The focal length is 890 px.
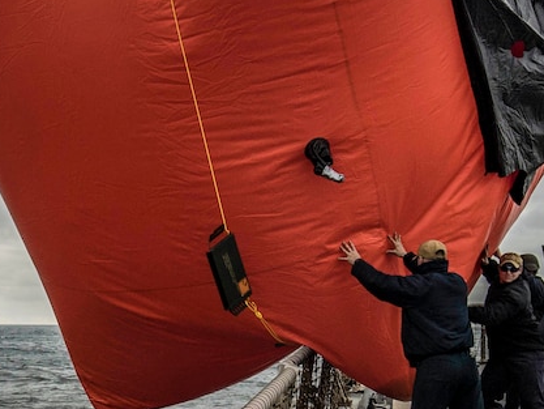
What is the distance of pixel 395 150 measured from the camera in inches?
179

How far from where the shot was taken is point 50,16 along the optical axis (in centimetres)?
437

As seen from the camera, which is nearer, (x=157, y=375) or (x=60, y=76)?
(x=60, y=76)

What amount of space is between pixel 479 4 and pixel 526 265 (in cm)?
362

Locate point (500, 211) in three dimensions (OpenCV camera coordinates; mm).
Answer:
(1476, 36, 5786)

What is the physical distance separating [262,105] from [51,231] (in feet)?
4.58

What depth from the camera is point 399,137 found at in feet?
14.9

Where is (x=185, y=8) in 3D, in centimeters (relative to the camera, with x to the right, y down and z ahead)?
(-40, -92, 410)

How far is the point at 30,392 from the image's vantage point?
3985cm

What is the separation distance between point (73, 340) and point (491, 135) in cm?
271

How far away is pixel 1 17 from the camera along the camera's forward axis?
4.55 meters

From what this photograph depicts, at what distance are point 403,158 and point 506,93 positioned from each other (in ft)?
3.45

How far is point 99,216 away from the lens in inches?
179

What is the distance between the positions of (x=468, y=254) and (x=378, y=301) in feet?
2.49

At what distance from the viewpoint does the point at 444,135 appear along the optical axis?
15.7 feet

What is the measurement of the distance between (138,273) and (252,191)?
30.7 inches

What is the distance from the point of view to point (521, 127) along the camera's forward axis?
5.37m

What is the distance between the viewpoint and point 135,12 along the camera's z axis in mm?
4166

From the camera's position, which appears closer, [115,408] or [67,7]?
[67,7]

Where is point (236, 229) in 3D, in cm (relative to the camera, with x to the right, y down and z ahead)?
(-17, 12, 438)
